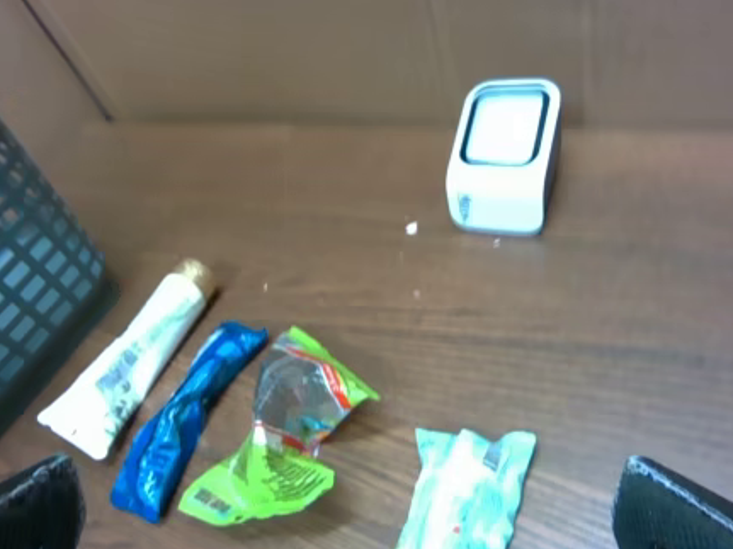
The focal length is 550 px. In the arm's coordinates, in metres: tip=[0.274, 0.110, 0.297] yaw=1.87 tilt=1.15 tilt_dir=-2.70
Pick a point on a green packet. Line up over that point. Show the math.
Green packet: at (261, 486)
Spot straight below the gripper: below the picture
Gap right in the picture ≈ -0.152 m
Gap up in the picture ≈ 0.110 m
Picture right, in the arm's axes = (cos(yaw), sin(yaw)) = (cos(1.87), sin(1.87)) = (-0.295, 0.956)
Picture up, in the arm's axes = (-sin(yaw), cos(yaw)) = (-0.956, -0.295)
Move = gap right × picture right + gap up × picture up = -0.152 × (-0.295, 0.956) + 0.110 × (-0.956, -0.295) = (-0.060, -0.178) m
New position = tip + move = (0.274, 0.110) + (-0.060, -0.178) = (0.214, -0.068) m
Length of the move = √((-0.060)² + (-0.178)²) = 0.188 m
Lined up already (within 0.02 m)? 0.188 ≥ 0.02, so no
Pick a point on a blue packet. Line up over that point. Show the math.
Blue packet: at (164, 446)
Spot straight below the gripper: below the picture
Gap right in the picture ≈ -0.253 m
Gap up in the picture ≈ 0.159 m
Picture right, in the arm's axes = (cos(yaw), sin(yaw)) = (cos(1.87), sin(1.87)) = (-0.295, 0.956)
Picture up, in the arm's axes = (-sin(yaw), cos(yaw)) = (-0.956, -0.295)
Move = gap right × picture right + gap up × picture up = -0.253 × (-0.295, 0.956) + 0.159 × (-0.956, -0.295) = (-0.077, -0.289) m
New position = tip + move = (0.274, 0.110) + (-0.077, -0.289) = (0.197, -0.179) m
Length of the move = √((-0.077)² + (-0.289)²) = 0.299 m
Lined up already (within 0.02 m)? 0.299 ≥ 0.02, so no
